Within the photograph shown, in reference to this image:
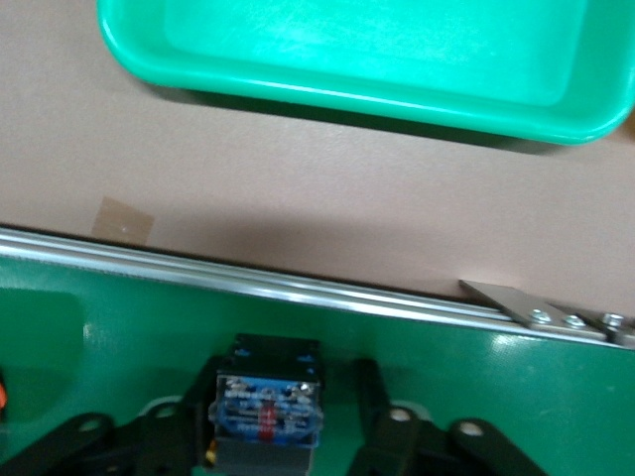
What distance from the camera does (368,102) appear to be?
177 millimetres

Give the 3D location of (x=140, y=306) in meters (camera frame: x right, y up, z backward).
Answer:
(-0.068, -0.025, -0.144)

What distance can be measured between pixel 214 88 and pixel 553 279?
20.9cm

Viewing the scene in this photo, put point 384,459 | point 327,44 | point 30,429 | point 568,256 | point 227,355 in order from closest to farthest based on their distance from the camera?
point 384,459, point 227,355, point 30,429, point 327,44, point 568,256

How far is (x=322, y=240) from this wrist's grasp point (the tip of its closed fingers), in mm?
77

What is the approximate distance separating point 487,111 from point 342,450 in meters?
0.165

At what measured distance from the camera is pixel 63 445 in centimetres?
9.9

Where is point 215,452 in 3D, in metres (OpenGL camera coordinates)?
(-0.034, -0.069, -0.123)

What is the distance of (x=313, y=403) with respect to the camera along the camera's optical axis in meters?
0.122

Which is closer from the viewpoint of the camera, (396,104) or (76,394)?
(76,394)

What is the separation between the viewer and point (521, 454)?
96 mm

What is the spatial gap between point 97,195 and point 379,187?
0.152 metres

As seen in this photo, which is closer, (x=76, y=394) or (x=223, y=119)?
(x=76, y=394)

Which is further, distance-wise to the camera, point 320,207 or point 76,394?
point 320,207

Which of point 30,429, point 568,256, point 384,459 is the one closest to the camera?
point 384,459

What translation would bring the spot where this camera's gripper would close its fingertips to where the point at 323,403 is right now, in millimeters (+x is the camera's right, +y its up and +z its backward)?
(12, -5, 11)

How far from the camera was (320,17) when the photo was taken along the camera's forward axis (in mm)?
193

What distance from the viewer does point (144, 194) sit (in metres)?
0.206

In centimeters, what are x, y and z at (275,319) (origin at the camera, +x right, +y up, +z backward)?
(-1.7, -3.0, -14.6)

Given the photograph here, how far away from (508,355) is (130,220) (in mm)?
195

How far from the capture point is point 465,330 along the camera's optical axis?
5.86 inches

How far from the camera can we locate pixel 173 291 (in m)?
0.143

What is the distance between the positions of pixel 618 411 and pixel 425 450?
0.109m

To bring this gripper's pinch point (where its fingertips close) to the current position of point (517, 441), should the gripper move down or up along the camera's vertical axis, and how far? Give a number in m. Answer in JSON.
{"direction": "down", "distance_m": 0.024}

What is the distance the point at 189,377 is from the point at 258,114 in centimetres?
13.1

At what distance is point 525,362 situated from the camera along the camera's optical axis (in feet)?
0.498

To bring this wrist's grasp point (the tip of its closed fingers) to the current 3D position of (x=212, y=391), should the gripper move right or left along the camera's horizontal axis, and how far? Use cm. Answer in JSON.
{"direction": "left", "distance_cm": 2.7}
